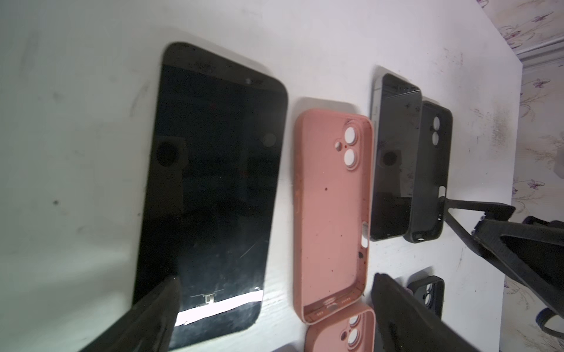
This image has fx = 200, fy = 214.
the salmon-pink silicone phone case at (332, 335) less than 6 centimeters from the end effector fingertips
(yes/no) no
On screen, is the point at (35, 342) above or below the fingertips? below
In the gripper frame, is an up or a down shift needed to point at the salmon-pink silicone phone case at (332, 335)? down
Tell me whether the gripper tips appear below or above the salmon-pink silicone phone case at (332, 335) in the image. above
